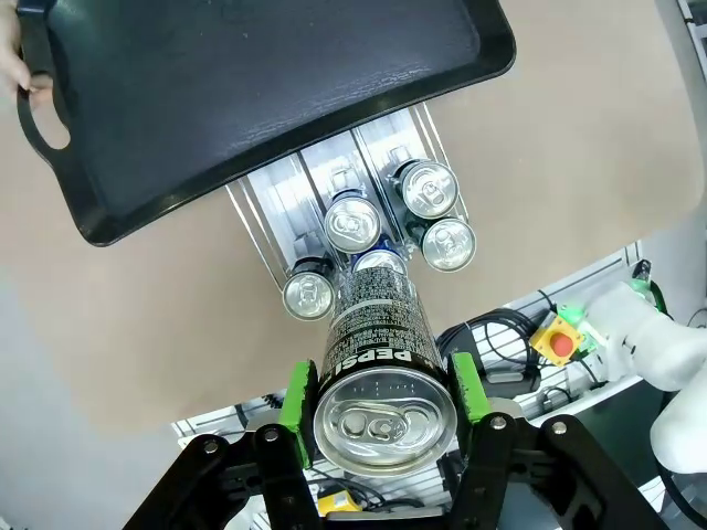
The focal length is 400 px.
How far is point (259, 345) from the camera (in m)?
0.551
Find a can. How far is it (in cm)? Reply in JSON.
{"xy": [351, 220], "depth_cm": 35.8}
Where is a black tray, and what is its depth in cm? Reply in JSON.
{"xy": [182, 94], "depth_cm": 42.0}
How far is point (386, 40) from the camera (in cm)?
41.5
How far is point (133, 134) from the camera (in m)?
0.432
